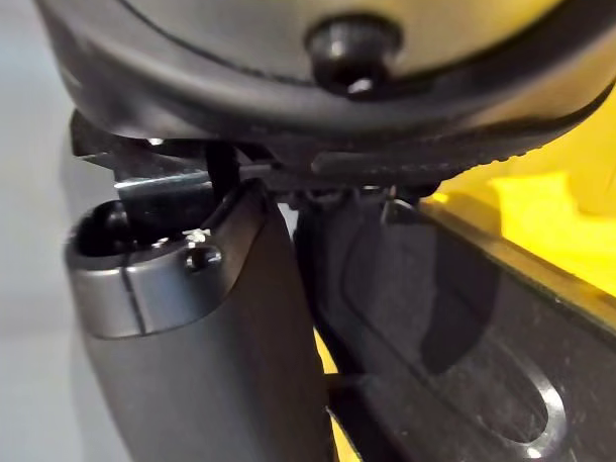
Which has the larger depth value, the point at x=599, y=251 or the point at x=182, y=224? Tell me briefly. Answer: The point at x=599, y=251 is the farther one.
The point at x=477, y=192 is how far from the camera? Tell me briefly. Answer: Roughly 144 mm from the viewpoint.
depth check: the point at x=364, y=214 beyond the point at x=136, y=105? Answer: yep
